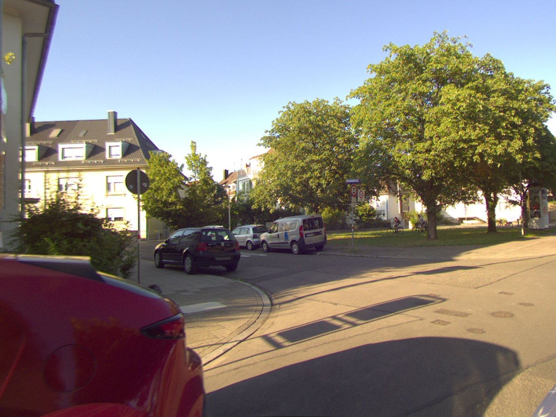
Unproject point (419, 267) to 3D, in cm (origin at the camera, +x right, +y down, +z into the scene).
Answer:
(416, 165, 992)

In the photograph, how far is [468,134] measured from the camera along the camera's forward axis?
53.0 feet

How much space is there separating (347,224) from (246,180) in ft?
47.3

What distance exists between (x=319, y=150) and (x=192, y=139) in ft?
47.2

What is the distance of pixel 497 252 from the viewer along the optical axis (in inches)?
531

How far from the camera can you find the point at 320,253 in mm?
15642

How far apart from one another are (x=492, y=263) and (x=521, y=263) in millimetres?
799

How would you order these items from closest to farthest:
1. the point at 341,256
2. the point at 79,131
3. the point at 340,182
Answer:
the point at 341,256, the point at 340,182, the point at 79,131

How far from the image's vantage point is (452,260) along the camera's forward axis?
1136 centimetres

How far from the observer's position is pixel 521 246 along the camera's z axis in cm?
1490

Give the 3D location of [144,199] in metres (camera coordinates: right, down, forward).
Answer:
(-12.15, -0.73, 32.04)

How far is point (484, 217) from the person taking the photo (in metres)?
59.8

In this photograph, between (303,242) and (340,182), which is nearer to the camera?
(303,242)

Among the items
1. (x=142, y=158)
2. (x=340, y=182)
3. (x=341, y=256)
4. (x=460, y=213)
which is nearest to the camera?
(x=341, y=256)

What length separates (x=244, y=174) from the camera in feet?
153

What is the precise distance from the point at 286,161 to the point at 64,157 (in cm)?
2559

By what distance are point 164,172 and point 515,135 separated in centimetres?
2663

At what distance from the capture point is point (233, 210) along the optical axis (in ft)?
111

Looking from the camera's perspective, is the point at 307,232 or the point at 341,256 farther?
the point at 307,232

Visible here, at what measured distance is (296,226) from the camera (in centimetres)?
1710

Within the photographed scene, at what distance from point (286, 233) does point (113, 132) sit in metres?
30.0

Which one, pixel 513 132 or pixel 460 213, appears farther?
pixel 460 213

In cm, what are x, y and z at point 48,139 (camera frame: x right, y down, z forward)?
(-2509, -731, 3891)
